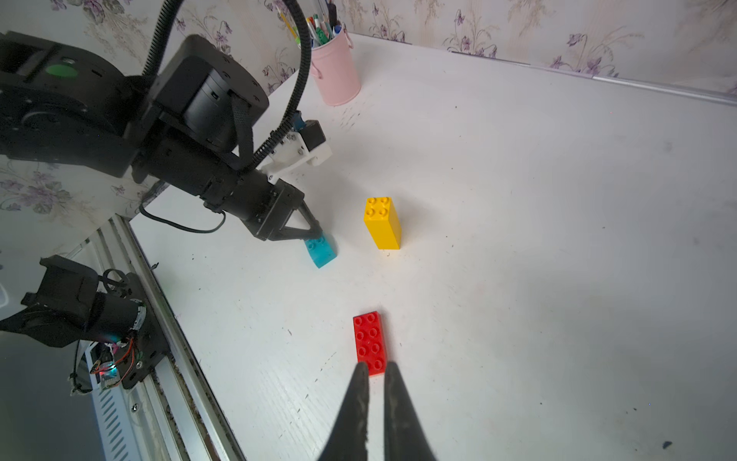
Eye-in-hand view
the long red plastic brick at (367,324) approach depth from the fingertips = 0.17 m
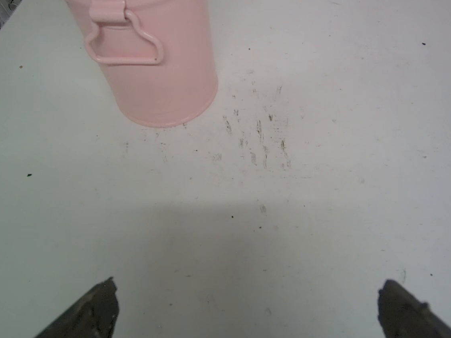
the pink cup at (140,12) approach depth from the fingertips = 0.10 m
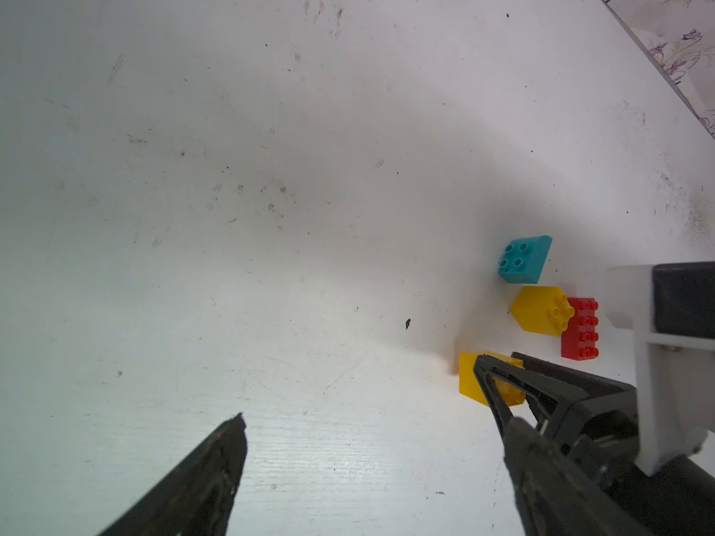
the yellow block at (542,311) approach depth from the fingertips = 0.17 m
